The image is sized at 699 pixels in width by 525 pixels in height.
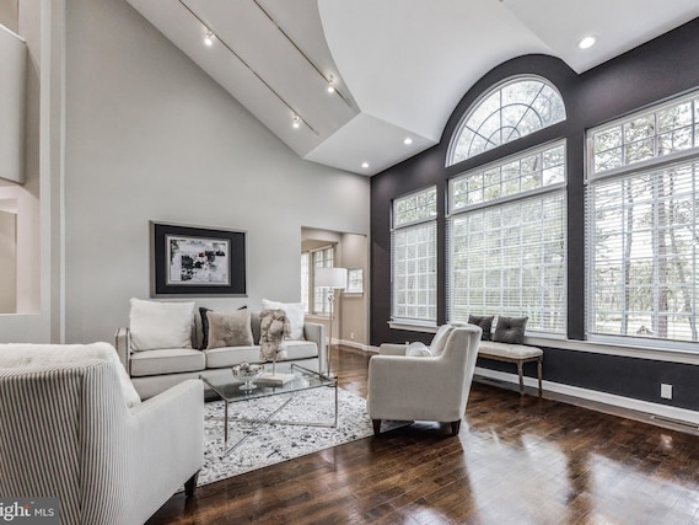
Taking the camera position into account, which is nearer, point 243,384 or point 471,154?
point 243,384

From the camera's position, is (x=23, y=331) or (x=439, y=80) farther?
(x=439, y=80)

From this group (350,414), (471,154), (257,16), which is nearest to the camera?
(350,414)

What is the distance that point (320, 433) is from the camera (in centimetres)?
292

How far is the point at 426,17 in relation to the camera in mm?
3822

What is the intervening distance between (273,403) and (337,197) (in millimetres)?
3850

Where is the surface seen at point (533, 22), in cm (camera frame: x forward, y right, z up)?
(318, 166, 215)

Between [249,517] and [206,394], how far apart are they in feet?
7.55

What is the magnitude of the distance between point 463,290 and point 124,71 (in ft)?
17.5

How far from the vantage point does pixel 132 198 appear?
476cm

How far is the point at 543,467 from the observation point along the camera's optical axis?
231 centimetres

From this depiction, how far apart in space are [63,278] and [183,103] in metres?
2.71

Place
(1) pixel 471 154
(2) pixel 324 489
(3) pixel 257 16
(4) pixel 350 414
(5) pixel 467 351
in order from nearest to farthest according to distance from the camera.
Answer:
(2) pixel 324 489 < (5) pixel 467 351 < (4) pixel 350 414 < (3) pixel 257 16 < (1) pixel 471 154

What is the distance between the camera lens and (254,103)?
17.7ft

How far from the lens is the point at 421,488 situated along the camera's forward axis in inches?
82.4

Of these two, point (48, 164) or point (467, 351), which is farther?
point (48, 164)

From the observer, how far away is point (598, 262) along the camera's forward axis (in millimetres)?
3624

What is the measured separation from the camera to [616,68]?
11.5ft

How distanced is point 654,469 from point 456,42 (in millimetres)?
4425

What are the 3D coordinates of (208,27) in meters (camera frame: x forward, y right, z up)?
(4.58, -1.73, 2.90)

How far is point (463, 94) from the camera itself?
16.9 feet

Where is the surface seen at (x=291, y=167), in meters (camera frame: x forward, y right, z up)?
(6.00, -0.93, 1.55)

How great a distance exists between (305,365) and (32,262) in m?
3.12
